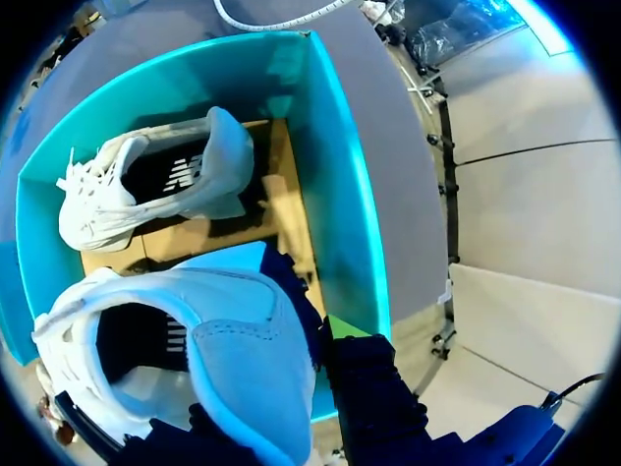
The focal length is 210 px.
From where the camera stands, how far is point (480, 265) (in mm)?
931

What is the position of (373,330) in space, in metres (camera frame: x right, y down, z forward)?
(0.045, 0.068, 0.129)

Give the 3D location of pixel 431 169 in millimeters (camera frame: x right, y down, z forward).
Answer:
(208, -109, 301)

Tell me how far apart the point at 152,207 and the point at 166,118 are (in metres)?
0.110

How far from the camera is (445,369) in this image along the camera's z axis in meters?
1.199

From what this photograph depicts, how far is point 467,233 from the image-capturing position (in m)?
1.086

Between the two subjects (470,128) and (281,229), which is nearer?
(281,229)

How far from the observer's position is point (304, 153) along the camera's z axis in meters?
0.199

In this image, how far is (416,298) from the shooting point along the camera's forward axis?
0.300 metres

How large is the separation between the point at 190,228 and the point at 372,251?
0.202 meters

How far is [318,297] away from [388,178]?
0.627 ft

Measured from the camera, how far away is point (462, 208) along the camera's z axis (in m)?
1.129

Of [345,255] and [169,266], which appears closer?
[345,255]

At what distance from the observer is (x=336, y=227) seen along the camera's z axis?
0.163m

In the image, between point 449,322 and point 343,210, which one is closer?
point 343,210

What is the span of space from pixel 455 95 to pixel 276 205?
1753 millimetres

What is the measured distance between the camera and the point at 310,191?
20.7 centimetres
